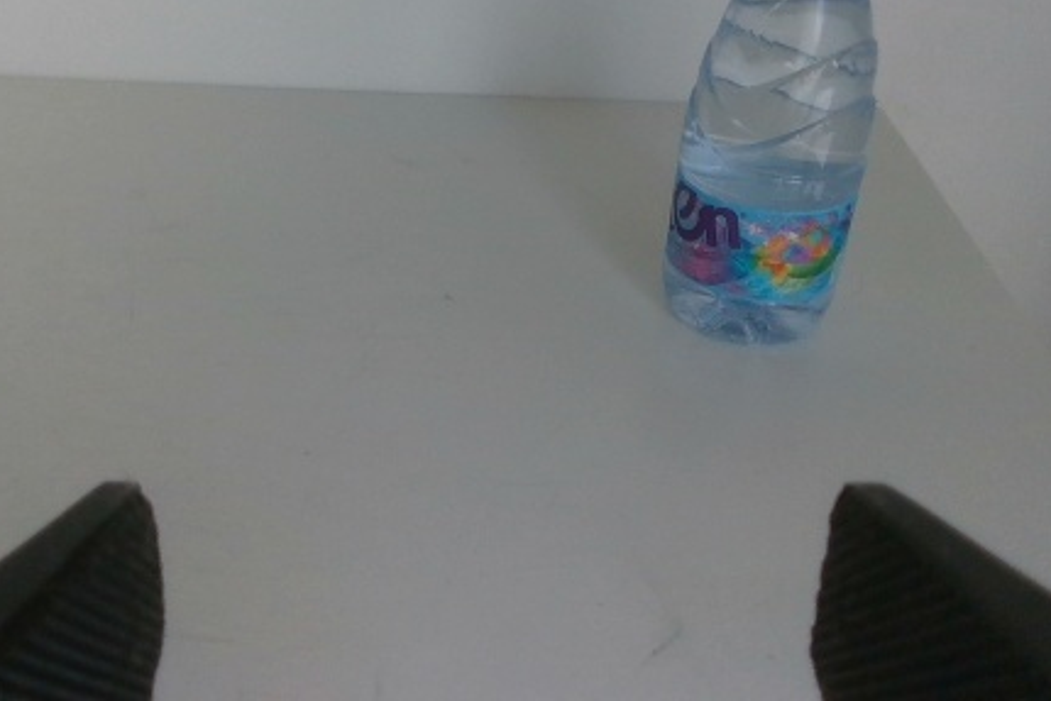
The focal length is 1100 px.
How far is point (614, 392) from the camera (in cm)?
40.9
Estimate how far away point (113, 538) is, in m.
0.10
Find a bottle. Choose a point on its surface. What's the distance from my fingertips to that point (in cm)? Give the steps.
Where the fingertips would meet: pixel (499, 555), depth ≈ 11.9 cm
Bottle: pixel (783, 106), depth ≈ 38.1 cm
Forward = object depth - fingertip depth = 38.1 - 11.9 = 26.2 cm
Right of the fingertips ≈ 11.2 cm
Down from the fingertips ≈ -8.5 cm
Distance = √(forward² + right² + down²) = √(26.2² + 11.2² + (-8.5)²) = 29.7 cm
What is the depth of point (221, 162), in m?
0.56
